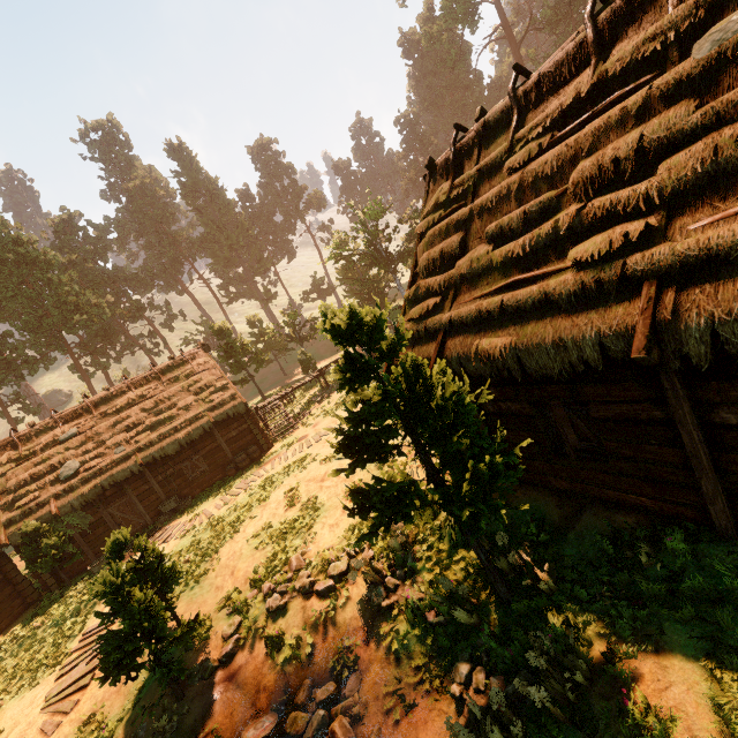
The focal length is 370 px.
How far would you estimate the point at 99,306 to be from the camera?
4206 centimetres

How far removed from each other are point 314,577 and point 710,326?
10.4m

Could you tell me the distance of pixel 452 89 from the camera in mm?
58062

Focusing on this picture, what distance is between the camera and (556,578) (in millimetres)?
6547

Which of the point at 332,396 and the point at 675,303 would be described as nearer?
the point at 675,303

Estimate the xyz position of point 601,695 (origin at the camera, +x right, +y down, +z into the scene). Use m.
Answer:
(3.14, 4.42, 4.99)

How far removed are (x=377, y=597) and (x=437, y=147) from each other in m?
63.9

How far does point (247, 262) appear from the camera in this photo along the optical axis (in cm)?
5909

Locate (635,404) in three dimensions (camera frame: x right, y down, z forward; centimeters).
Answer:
(395, 52, 546)

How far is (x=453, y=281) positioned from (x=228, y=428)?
59.8 ft

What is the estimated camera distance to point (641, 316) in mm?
4434

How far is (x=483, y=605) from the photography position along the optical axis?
23.0ft

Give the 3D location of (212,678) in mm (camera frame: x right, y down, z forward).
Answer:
(-3864, 7656, 9125)

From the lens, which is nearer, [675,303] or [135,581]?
[675,303]

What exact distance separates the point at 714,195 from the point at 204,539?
1801cm

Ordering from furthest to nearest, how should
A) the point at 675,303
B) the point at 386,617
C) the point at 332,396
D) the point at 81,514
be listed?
the point at 332,396
the point at 81,514
the point at 386,617
the point at 675,303

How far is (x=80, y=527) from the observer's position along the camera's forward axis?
61.6 ft

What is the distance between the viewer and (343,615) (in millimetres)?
9094

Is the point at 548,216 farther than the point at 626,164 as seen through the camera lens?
Yes

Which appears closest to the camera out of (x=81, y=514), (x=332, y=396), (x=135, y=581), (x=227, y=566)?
(x=135, y=581)

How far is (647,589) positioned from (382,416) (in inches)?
186

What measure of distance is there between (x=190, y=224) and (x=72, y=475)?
2162 inches

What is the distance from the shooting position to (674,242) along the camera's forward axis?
4406 millimetres
